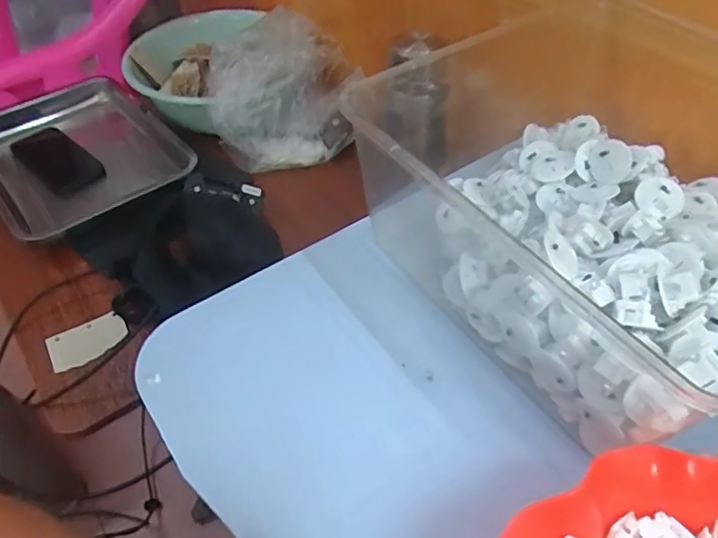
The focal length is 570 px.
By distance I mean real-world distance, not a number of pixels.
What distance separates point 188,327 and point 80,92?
64.4 centimetres

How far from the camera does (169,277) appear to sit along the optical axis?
0.607 metres

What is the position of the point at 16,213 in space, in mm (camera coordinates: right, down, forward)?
(-481, -77, 795)

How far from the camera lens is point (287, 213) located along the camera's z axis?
795 mm

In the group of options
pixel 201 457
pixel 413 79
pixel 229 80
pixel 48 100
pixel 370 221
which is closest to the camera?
pixel 201 457

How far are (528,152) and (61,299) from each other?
0.562 metres

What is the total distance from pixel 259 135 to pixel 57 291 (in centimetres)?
36.5

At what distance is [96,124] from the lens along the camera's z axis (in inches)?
37.22

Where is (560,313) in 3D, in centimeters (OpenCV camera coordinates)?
(12.2, 2.7, 34.5)

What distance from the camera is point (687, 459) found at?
309 millimetres

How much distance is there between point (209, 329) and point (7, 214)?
0.536 meters

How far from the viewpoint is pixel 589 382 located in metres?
0.336

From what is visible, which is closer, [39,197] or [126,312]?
[126,312]

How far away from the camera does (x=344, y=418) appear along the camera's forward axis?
400mm

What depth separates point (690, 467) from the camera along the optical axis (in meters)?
0.310

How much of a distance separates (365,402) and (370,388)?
0.43 inches

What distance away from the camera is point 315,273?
474mm

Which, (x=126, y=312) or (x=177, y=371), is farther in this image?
(x=126, y=312)

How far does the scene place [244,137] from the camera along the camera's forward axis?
0.875 m

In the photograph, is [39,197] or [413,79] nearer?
[413,79]

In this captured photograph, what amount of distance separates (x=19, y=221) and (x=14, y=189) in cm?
7.3

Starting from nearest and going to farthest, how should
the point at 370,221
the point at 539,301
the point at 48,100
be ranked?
the point at 539,301
the point at 370,221
the point at 48,100

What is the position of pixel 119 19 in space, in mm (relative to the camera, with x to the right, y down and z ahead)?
(-390, -407, 923)
